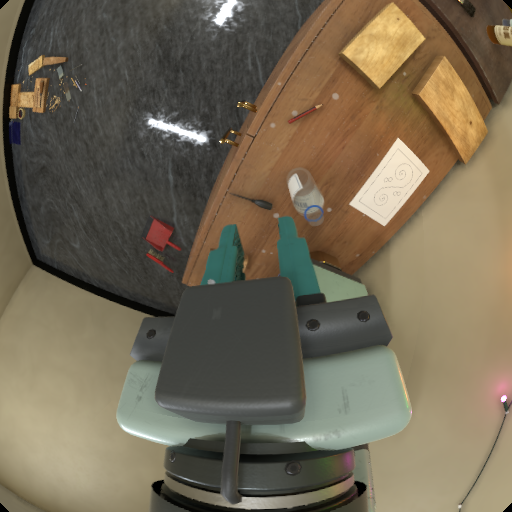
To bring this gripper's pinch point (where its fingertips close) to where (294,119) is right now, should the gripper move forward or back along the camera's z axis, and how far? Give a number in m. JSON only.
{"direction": "forward", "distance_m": 0.191}

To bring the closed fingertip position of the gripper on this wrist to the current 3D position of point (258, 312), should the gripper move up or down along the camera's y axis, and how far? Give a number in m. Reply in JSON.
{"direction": "down", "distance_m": 0.027}

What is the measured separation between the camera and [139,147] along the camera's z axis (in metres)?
1.07

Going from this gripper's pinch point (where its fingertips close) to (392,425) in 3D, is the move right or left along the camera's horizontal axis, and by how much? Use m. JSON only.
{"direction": "right", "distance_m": 0.032}

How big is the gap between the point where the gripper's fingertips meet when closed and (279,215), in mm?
370

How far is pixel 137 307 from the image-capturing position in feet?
7.18

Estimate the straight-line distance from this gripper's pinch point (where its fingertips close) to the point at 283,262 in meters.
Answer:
0.05

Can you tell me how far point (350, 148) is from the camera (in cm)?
38.9

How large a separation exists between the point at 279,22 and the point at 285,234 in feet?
4.09

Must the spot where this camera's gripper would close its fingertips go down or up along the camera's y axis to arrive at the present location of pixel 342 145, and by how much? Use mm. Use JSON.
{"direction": "up", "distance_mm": 219}

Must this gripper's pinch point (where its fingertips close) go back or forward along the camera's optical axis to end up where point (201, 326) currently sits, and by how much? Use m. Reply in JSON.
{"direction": "back", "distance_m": 0.110}

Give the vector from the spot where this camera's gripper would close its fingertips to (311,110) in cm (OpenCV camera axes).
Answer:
(10.3, -26.3, 17.6)

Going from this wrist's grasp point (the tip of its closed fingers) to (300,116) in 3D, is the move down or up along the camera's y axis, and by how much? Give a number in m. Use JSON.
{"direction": "up", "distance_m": 0.252}

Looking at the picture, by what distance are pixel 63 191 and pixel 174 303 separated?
1616 millimetres

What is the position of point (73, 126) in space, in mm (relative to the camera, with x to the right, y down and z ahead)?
(-1227, -871, 873)

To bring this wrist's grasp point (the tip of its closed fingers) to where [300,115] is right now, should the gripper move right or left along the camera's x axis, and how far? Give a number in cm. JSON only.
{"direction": "right", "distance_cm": 8.2}

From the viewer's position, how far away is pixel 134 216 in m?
1.42

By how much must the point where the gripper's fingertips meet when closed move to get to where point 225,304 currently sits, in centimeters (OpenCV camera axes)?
(-1.1, 2.6, -10.6)

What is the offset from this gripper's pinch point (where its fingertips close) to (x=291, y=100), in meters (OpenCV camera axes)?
(0.064, -0.279, 0.169)

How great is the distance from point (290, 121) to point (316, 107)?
60 mm
